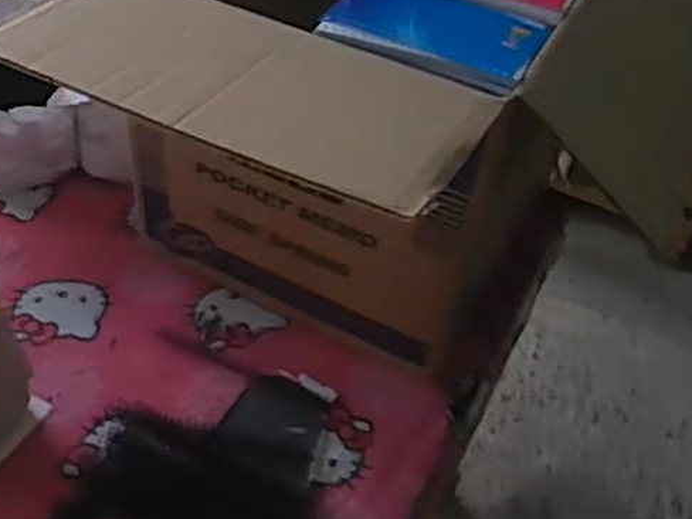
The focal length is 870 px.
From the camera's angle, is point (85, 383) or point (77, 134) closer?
point (85, 383)

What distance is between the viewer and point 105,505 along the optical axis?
63.0 centimetres

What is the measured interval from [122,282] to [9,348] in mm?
183

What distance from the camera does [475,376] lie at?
764mm

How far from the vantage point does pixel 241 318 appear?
767 millimetres

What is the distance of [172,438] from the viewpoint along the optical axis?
2.197 feet

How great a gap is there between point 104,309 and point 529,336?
1.307 metres

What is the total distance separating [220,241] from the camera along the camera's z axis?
2.435ft

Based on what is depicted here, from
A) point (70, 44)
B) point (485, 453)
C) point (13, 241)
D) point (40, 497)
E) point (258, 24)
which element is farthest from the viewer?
point (485, 453)

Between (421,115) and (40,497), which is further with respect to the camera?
(40,497)

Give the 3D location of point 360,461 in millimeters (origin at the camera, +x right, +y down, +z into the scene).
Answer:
(11, 156, 675)

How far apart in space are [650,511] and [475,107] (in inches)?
54.39

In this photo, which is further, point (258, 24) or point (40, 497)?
point (40, 497)

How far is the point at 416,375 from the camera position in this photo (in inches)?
27.68

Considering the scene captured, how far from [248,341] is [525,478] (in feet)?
3.495

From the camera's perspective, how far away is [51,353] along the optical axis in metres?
0.714

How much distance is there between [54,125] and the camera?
806mm

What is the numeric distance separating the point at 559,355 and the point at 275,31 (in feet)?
4.811

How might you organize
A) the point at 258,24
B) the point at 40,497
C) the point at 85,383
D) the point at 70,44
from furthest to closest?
1. the point at 85,383
2. the point at 40,497
3. the point at 258,24
4. the point at 70,44

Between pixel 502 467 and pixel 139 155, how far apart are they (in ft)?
3.879

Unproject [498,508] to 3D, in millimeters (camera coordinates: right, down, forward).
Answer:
(279, 461, 1642)

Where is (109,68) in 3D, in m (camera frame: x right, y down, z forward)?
(-0.134, -0.108, 0.484)

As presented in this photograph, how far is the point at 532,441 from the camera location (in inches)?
66.75
